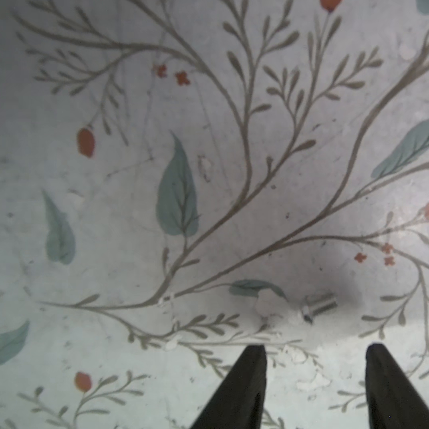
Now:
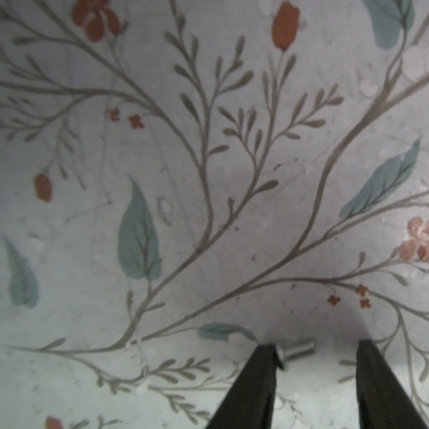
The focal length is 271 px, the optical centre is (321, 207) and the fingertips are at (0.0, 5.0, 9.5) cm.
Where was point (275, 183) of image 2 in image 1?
[313, 142]
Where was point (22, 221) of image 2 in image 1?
[63, 176]
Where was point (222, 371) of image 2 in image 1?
[251, 326]
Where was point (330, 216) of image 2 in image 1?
[363, 176]
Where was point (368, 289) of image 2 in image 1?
[393, 247]
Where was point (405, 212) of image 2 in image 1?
out of view
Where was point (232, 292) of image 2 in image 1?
[265, 249]
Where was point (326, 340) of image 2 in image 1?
[351, 296]
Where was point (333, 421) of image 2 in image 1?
[352, 374]
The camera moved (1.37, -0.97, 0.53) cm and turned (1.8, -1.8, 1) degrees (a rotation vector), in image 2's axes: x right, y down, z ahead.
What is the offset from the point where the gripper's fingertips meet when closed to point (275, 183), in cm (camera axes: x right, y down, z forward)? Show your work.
In image 1: (313, 142)
Lens distortion: small
Corrected for the turn = (313, 142) rotated by (-1.8, 1.8, -1) degrees = (320, 151)
Parallax in x = 320 - 275 = 45 px
Pixels from centre = 320 - 321 = -1 px
Depth = (focal length * move right - pixels from centre * move ahead) / parallax = (271 * 1.37 - (-1) * 0.53) / 45 = (371.27 - (-0.53)) / 45 = 371.8 / 45 = 8.3 cm
Right of the camera = (x - centre x) * depth / focal length = (275 - 321) * 8.3 / 271 = -1.4 cm
Down from the camera = (y - centre y) * depth / focal length = (183 - 207) * 8.3 / 271 = -0.7 cm
Offset = (right, down, depth) - fingertips = (-1.4, -0.7, 8.3) - (0.0, 5.0, 9.5) = (-1.4, -5.7, -1.2) cm
Between the fingers? no
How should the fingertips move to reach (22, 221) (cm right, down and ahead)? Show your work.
In image 1: (63, 176)
Lens distortion: small
Corrected for the turn = (63, 176) rotated by (-1.8, 1.8, -1) degrees = (79, 190)
Parallax in x = 79 - 22 = 57 px
Pixels from centre = 79 - 321 = -242 px
Depth = (focal length * move right - pixels from centre * move ahead) / parallax = (271 * 1.37 - (-242) * 0.53) / 57 = (371.27 - (-128.26)) / 57 = 499.53 / 57 = 8.8 cm
Right of the camera = (x - centre x) * depth / focal length = (22 - 321) * 8.8 / 271 = -9.7 cm
Down from the camera = (y - centre y) * depth / focal length = (221 - 207) * 8.8 / 271 = 0.5 cm
Offset = (right, down, depth) - fingertips = (-9.7, 0.5, 8.8) - (0.0, 5.0, 9.5) = (-9.7, -4.5, -0.7) cm
Between the fingers? no
